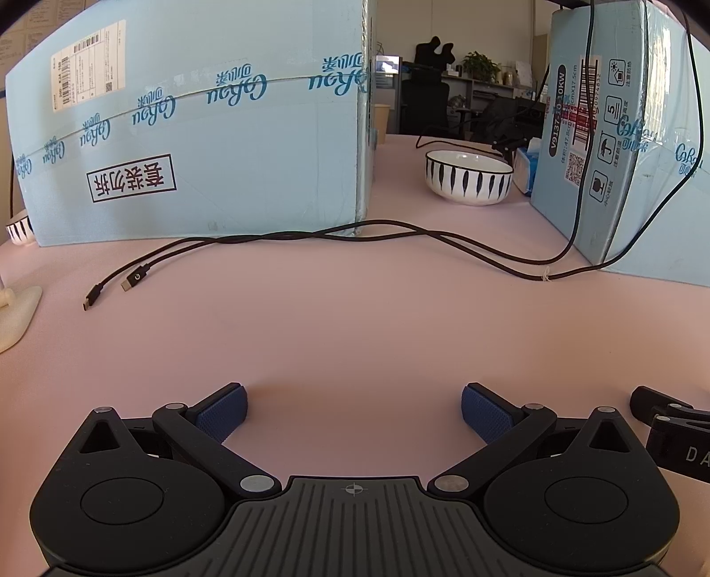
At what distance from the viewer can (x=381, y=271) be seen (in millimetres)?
242

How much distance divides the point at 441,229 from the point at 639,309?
20.6cm

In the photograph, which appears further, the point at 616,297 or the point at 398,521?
the point at 616,297

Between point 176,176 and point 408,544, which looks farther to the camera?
point 176,176

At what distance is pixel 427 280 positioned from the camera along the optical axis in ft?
0.77

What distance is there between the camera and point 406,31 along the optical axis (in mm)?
2621

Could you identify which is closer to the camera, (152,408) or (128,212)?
(152,408)

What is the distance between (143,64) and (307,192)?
20.2cm

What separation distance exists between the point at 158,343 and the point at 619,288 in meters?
0.37

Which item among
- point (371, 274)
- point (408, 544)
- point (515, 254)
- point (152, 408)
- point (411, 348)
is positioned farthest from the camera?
point (515, 254)

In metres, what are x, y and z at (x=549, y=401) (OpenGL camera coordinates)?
(0.101, -0.050, -0.148)

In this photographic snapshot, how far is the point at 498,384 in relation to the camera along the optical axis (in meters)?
0.16

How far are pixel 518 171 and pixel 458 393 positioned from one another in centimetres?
43.0

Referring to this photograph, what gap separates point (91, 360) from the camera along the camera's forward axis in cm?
16.1

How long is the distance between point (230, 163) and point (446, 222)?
213mm

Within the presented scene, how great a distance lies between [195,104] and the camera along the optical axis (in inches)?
8.34

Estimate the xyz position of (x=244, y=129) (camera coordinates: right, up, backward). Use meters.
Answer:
(-0.089, 0.142, -0.227)

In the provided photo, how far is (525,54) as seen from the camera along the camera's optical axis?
2.57 m

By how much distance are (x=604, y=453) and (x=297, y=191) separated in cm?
26.2

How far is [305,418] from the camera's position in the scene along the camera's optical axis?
143mm

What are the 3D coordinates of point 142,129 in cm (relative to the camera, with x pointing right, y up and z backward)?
(-19.5, 16.2, -22.4)

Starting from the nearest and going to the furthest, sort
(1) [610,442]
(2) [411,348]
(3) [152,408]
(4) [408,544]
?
(4) [408,544]
(1) [610,442]
(3) [152,408]
(2) [411,348]

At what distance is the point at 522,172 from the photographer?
422 millimetres
